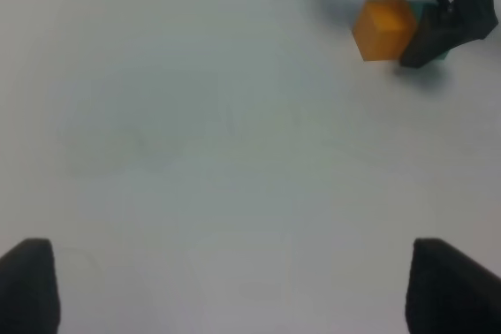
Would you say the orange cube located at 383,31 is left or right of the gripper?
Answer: Going by the photo, right.
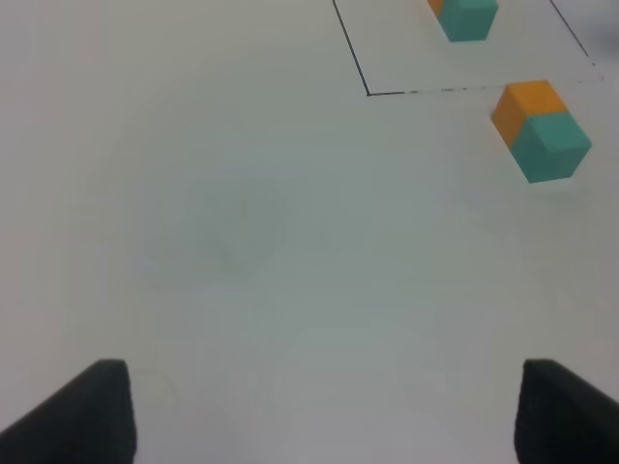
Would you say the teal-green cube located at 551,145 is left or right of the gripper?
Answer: Going by the photo, right.
